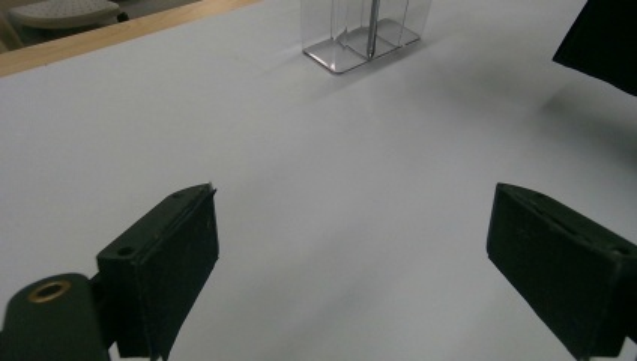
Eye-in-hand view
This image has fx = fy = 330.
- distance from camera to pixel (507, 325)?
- Estimated at 16.9 centimeters.
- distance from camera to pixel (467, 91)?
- Estimated at 29.8 centimeters.
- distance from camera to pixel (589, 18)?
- Estimated at 23.1 centimeters.
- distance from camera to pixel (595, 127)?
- Estimated at 27.0 centimeters.
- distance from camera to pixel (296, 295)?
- Estimated at 17.7 centimeters.
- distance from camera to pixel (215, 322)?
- Estimated at 16.8 centimeters.
